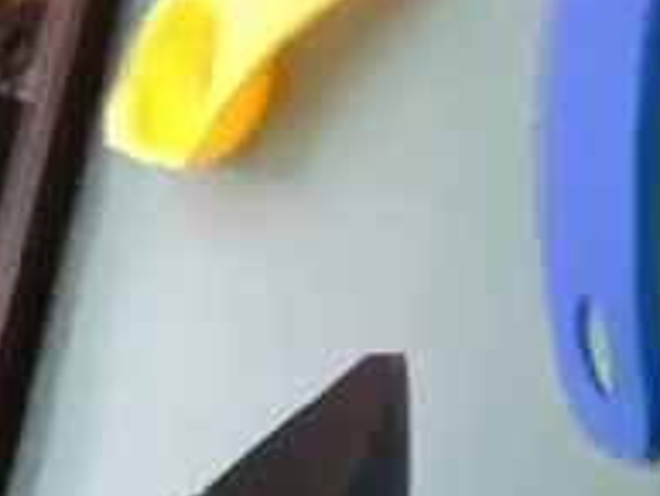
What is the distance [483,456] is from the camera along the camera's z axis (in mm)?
223

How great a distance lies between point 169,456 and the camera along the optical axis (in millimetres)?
318

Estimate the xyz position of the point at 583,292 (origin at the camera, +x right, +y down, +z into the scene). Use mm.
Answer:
(28, 5, 121)

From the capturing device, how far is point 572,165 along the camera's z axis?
12.2cm

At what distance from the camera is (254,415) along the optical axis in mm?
289

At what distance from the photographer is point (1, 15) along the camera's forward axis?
10.679 ft

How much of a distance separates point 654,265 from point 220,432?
206 mm

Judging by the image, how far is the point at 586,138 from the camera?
0.119 m

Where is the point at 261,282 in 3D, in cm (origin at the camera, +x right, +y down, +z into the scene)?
(-1.7, 0.9, 29.9)

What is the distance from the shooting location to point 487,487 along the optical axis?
220mm

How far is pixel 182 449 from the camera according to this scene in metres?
0.312

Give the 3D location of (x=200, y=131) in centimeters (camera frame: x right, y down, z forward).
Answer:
(-3.4, -3.2, 30.4)

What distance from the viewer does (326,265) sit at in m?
0.278
